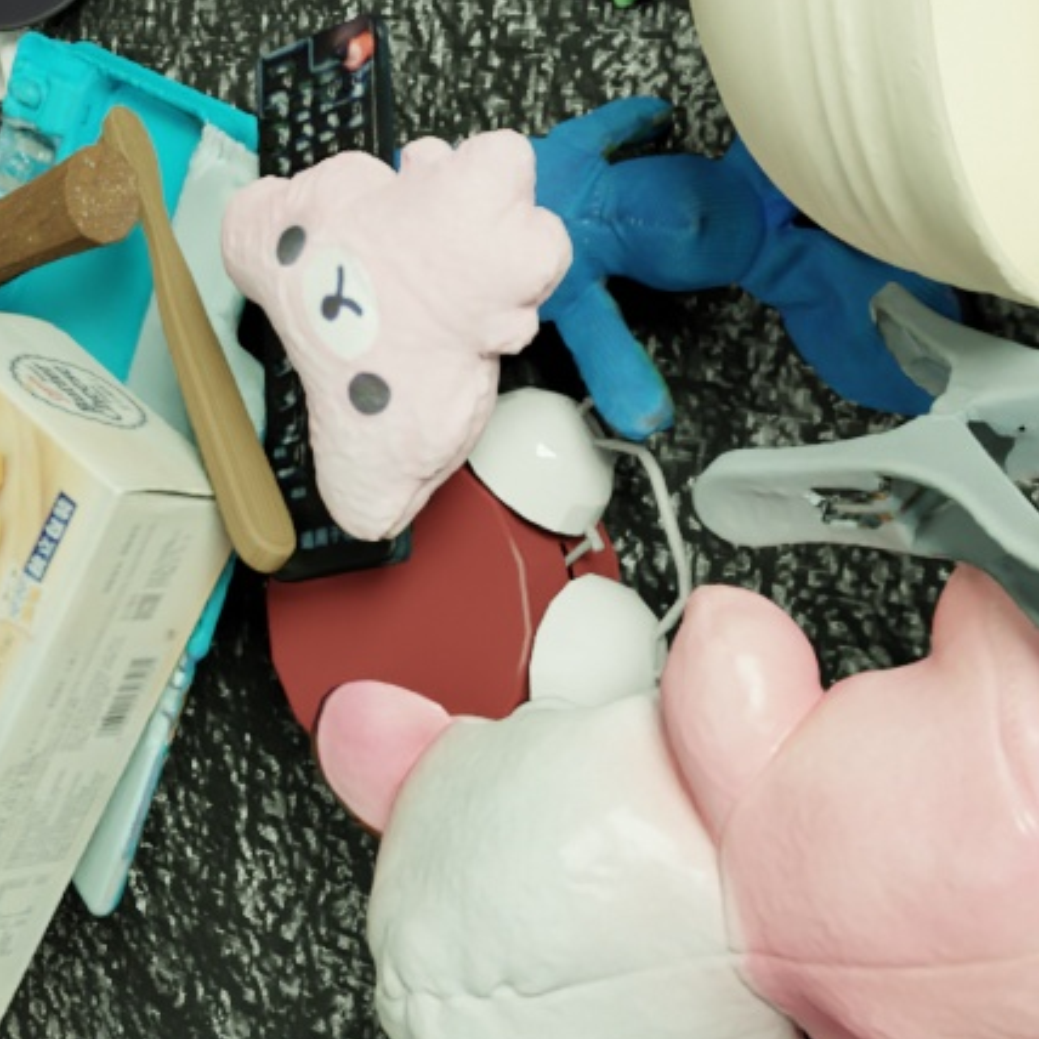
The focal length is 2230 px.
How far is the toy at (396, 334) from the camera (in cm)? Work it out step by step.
Opposite edges: (262, 179), (406, 530)
Physical span across the view: about 9.2 cm
Span in pixels = sqrt((406 - 262)^2 + (530 - 179)^2) = 379 px
Depth = focal length * physical span / span in pixels = 2230 * 9.2 / 379 = 54.1 cm
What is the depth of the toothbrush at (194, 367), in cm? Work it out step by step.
Opposite edges: (109, 115), (273, 569)
Physical span across the view: about 13.4 cm
Span in pixels = sqrt((273 - 109)^2 + (569 - 115)^2) = 483 px
Depth = focal length * physical span / span in pixels = 2230 * 13.4 / 483 = 61.9 cm
